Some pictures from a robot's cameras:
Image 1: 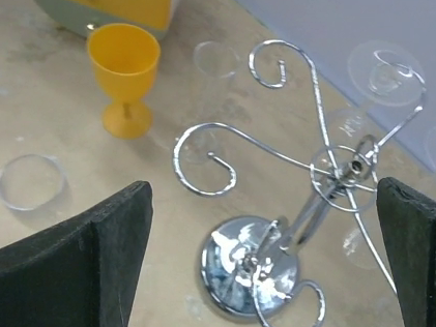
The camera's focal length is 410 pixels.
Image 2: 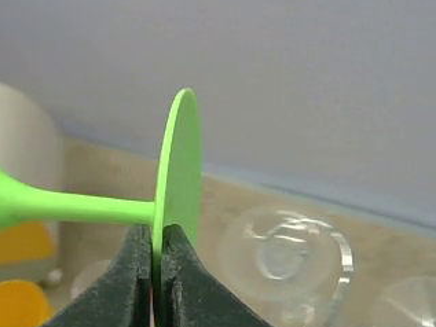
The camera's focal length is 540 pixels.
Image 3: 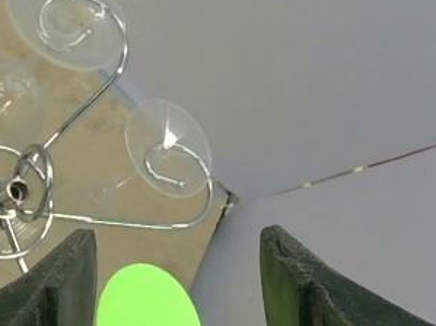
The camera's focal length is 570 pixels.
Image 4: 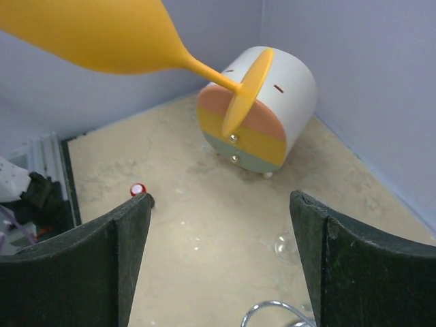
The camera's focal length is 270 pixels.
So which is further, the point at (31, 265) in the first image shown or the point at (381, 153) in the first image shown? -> The point at (381, 153) in the first image shown
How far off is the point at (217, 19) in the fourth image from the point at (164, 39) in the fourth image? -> Approximately 70.5 cm
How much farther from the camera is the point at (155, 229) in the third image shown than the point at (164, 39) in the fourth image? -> 55.6 cm
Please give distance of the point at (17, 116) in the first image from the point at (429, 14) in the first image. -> Approximately 63.4 cm
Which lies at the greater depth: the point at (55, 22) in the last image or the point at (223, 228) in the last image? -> The point at (223, 228) in the last image
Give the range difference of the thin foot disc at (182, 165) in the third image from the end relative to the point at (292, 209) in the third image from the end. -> Approximately -59.1 cm
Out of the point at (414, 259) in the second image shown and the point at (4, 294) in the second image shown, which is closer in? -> The point at (4, 294) in the second image shown
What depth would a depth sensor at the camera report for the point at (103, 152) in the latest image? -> Approximately 77.7 cm
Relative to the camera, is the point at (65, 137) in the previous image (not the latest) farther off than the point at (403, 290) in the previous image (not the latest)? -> Yes
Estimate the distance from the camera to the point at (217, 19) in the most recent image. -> Approximately 79.3 cm
